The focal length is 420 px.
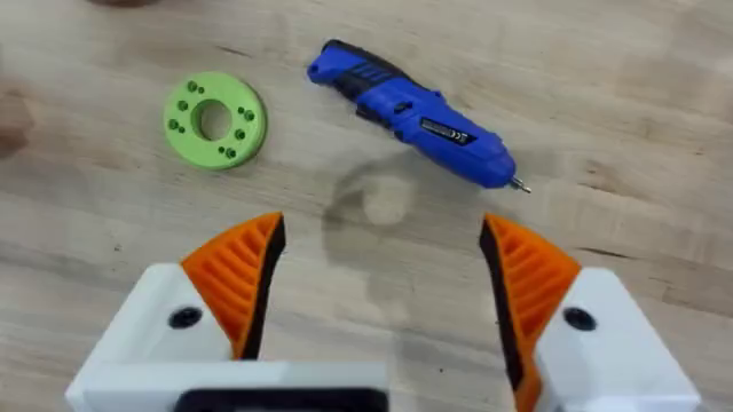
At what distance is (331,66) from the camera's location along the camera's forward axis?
362mm

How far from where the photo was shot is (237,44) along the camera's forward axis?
1.299 feet

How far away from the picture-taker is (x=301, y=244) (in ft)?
1.328

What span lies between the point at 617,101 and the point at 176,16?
42.8 cm

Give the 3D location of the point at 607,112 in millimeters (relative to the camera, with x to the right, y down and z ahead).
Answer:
(228, -85, 404)

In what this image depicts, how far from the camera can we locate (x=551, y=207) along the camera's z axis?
1.336 feet

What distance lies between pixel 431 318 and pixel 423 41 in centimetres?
26.8

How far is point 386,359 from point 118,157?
323 mm

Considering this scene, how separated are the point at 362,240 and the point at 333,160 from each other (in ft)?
0.269

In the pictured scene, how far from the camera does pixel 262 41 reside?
0.396m

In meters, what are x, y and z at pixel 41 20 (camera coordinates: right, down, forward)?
(-0.309, -0.169, 0.392)

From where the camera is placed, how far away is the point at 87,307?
1.327 ft

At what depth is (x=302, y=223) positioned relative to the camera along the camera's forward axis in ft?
1.325

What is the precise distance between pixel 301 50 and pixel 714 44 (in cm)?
39.6

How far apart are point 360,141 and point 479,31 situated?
154mm

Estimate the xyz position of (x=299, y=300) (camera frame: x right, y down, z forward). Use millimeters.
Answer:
(-70, 98, 407)

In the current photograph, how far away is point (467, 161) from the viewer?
0.363m

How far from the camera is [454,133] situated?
35.8cm
